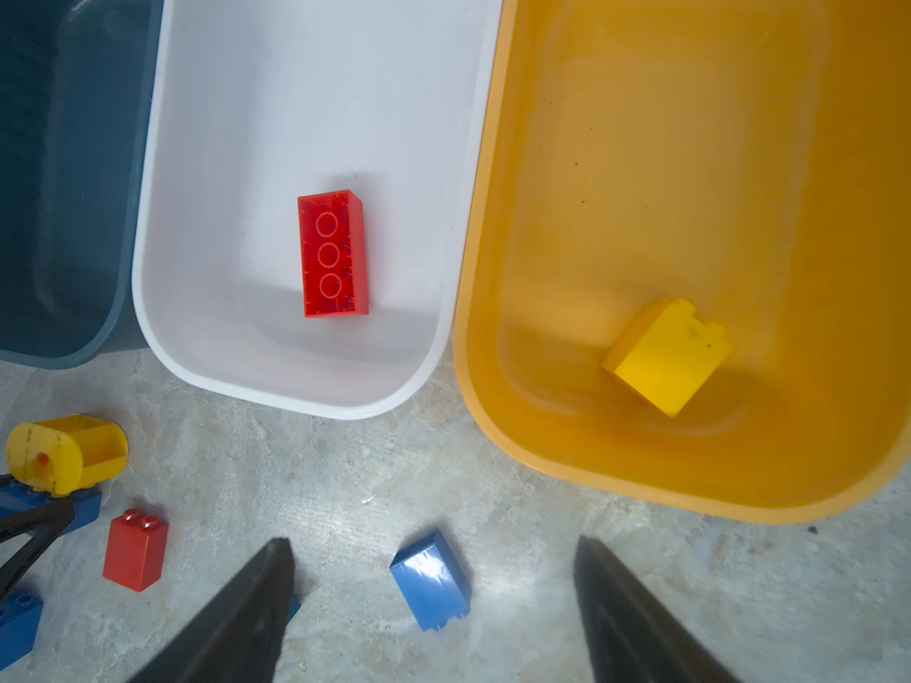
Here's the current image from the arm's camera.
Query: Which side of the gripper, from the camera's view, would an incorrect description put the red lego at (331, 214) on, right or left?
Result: right
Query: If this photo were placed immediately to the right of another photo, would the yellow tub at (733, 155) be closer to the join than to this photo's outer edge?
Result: no
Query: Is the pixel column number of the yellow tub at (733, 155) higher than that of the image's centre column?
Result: yes
